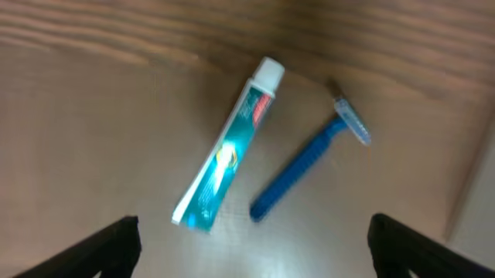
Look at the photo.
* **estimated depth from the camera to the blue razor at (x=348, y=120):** 7.9 inches
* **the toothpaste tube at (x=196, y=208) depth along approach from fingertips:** 3.3 inches
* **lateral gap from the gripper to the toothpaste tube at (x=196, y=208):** 1.6 inches left
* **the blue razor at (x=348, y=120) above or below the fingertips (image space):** above
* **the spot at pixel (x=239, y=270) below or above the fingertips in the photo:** below
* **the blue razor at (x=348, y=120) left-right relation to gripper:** right
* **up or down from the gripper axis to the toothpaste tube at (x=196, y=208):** down
